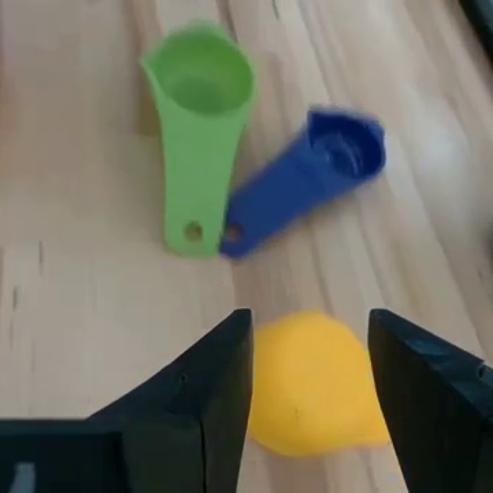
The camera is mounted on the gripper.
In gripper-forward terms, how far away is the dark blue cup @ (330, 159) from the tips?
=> 7.4 in
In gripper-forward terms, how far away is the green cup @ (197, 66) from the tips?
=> 7.5 in
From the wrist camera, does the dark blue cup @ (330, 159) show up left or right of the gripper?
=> right
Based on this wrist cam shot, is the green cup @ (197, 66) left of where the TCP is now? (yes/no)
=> yes
